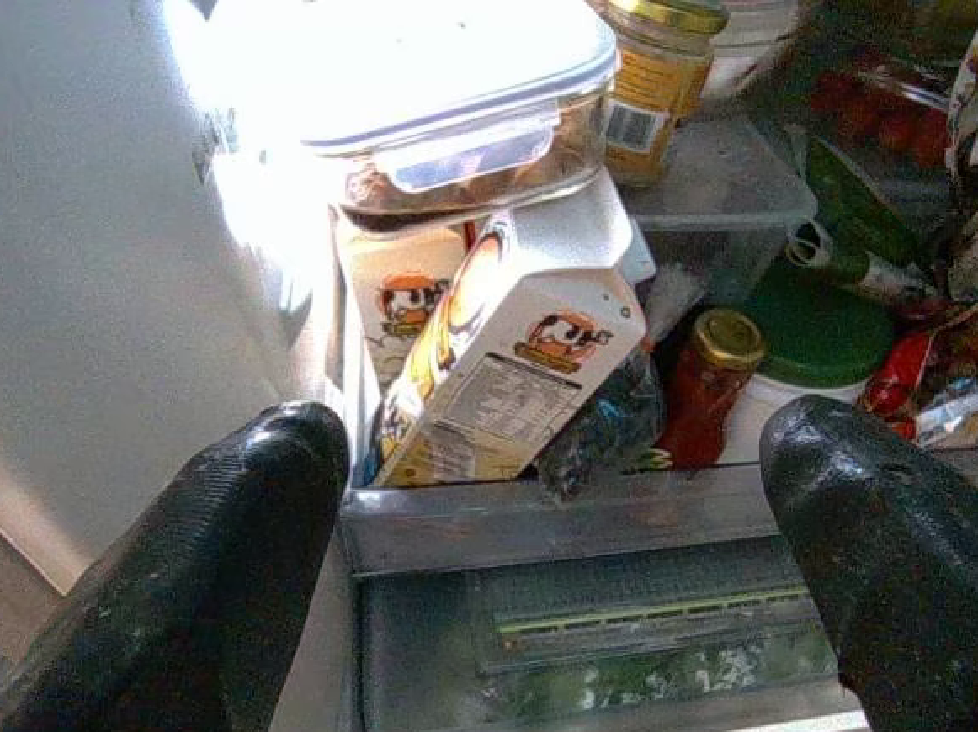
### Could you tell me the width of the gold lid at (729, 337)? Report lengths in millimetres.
37 millimetres or so.

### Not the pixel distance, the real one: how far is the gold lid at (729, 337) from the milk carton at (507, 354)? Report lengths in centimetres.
Just about 11.9 centimetres.

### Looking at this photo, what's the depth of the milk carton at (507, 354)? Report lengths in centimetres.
Looks like 31.1 centimetres.

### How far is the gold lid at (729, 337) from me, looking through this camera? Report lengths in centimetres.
It's 34.9 centimetres away.

